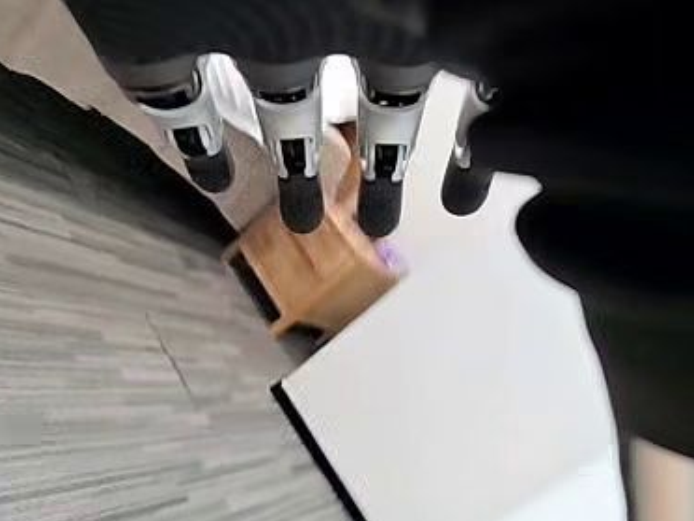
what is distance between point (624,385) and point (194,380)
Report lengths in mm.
About 1157 millimeters.

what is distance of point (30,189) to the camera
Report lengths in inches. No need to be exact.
About 45 inches.

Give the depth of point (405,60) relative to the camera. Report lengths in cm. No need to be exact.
About 8 centimeters.

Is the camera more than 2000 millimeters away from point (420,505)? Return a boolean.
False

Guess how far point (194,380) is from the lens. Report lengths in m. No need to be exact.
About 1.15 meters.

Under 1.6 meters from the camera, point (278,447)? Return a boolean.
True

